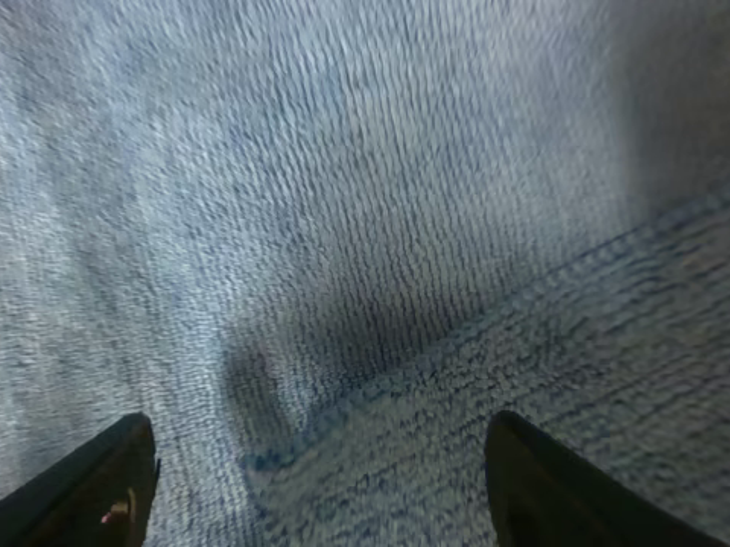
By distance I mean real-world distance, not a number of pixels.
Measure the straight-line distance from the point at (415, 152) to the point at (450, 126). Straight line: 0.9 centimetres.
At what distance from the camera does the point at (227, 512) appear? It's roughly 11.8 centimetres from the lens.
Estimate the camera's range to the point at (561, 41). It's about 11.1 centimetres away.
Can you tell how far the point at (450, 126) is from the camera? 11.2 centimetres from the camera.
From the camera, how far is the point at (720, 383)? Somewhere near 11.5 centimetres.
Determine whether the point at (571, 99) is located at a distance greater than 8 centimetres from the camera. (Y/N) Y
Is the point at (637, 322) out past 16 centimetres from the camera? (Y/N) N
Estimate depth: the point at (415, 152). Estimated at 11.3 centimetres.
